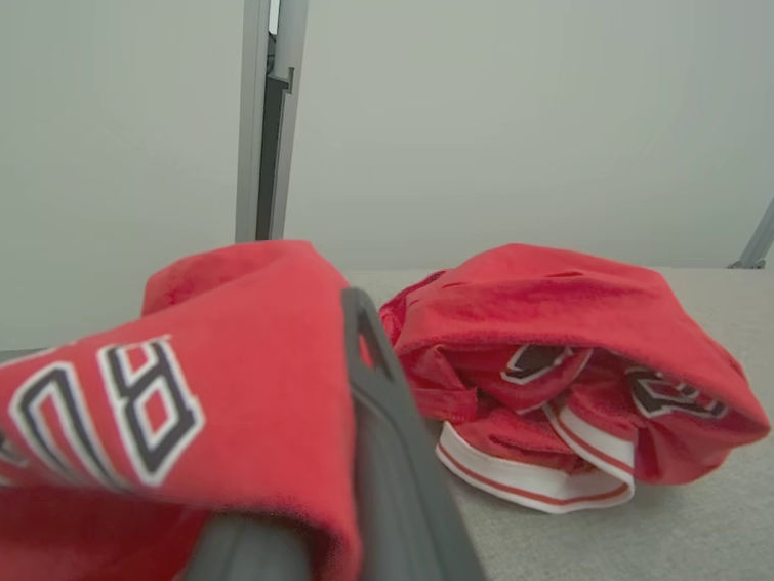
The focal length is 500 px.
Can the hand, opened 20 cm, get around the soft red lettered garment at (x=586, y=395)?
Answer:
Yes
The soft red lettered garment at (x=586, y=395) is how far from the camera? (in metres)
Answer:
It's about 0.227 m away.
